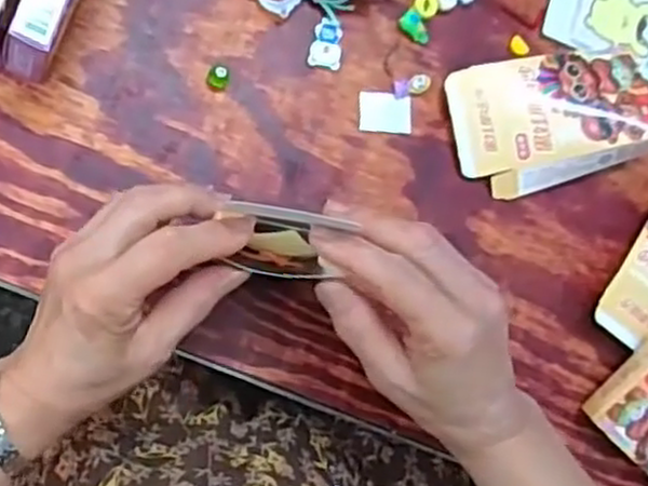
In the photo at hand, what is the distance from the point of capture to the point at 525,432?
1.286 ft

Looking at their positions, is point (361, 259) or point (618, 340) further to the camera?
point (618, 340)

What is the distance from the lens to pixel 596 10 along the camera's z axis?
1.808ft

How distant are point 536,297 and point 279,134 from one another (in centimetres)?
19.1

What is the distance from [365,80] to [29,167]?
0.21 m

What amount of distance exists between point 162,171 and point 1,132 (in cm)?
9.2

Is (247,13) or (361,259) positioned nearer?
(361,259)

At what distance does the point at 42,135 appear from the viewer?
43.9 centimetres

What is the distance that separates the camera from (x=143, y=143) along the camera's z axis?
455mm

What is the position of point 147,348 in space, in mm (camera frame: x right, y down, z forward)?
(-83, 49, 360)

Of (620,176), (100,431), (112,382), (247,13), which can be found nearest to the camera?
(112,382)

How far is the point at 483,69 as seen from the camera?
0.50 metres

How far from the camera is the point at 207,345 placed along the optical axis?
45.1 centimetres

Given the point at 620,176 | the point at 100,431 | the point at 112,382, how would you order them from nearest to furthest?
the point at 112,382
the point at 100,431
the point at 620,176

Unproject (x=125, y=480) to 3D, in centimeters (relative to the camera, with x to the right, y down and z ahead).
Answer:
(-10.4, 12.4, 39.7)

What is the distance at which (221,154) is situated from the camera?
46.5 cm

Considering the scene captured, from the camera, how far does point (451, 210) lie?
0.51 meters

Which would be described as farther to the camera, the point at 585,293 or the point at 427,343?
the point at 585,293

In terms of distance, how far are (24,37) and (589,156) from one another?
0.34m

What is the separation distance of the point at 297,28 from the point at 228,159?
0.301 ft

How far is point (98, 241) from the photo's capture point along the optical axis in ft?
1.15

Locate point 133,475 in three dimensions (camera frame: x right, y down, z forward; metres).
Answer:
(-0.101, 0.123, 0.402)

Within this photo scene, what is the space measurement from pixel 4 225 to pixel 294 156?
0.569ft
